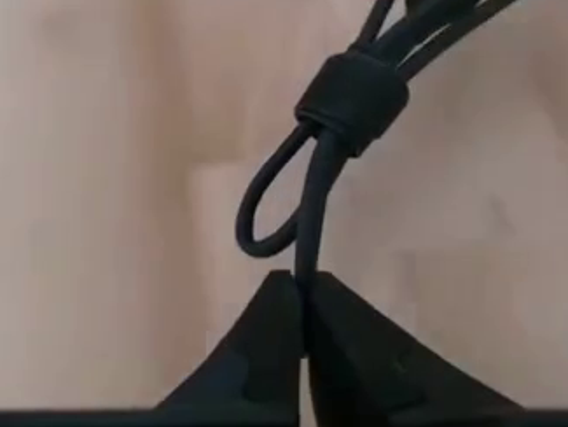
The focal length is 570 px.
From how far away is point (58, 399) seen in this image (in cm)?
13.6

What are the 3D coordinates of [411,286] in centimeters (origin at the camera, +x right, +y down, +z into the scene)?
(2.9, 1.7, 13.3)

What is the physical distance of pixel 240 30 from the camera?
0.17 m

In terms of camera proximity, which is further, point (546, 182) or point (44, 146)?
point (44, 146)

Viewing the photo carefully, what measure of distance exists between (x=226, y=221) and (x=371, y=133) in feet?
0.17

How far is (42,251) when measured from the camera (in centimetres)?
15.1

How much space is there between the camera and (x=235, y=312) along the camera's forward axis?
137 millimetres

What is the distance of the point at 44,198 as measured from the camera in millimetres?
156

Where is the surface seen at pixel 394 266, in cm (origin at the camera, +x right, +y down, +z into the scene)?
(2.6, 1.2, 13.5)

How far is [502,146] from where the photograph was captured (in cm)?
14.1

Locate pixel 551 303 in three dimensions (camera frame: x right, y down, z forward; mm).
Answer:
(58, 20, 127)

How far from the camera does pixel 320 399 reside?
8.9cm

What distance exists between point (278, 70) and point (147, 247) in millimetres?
61

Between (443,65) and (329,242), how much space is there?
57mm

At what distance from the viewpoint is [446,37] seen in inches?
4.51

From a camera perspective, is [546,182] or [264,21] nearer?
[546,182]

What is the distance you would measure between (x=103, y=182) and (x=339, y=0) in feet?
0.28

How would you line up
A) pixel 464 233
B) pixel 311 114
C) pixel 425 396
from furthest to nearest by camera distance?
1. pixel 464 233
2. pixel 311 114
3. pixel 425 396

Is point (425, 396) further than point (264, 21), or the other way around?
point (264, 21)

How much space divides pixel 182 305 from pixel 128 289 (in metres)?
0.02

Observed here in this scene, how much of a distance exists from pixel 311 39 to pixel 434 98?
0.127 ft

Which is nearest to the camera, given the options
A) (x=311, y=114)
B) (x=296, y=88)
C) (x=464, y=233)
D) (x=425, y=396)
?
(x=425, y=396)

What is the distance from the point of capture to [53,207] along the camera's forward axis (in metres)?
0.15
